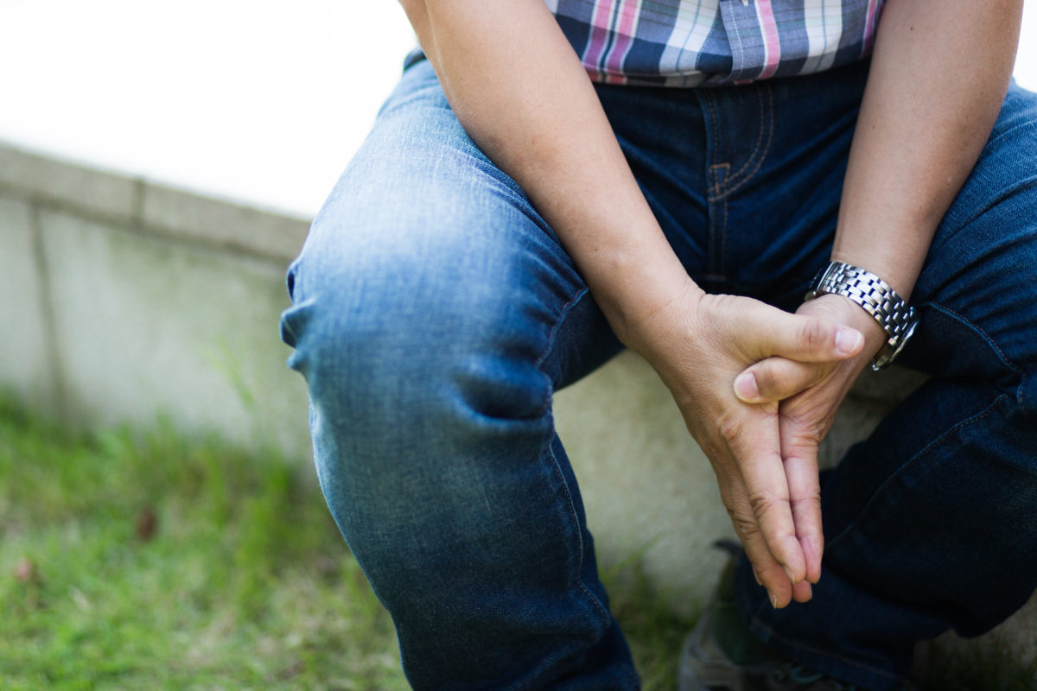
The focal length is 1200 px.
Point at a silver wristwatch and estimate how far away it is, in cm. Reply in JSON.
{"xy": [871, 304], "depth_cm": 68.6}
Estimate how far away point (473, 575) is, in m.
0.612
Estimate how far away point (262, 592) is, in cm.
95.8
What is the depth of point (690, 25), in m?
0.707
